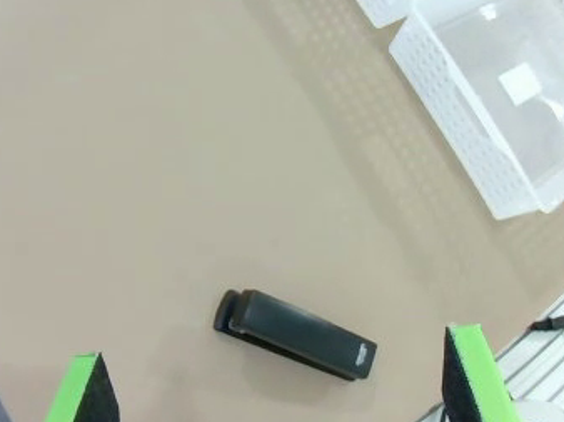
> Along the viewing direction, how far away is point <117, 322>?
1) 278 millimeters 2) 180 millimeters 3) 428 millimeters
3
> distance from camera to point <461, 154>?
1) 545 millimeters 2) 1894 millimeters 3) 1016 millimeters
1
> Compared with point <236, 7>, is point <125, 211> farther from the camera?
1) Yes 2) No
2
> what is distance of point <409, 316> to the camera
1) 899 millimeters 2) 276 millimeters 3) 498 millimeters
3
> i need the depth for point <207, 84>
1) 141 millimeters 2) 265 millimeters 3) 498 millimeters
3
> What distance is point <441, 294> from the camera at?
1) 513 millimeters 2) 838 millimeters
1
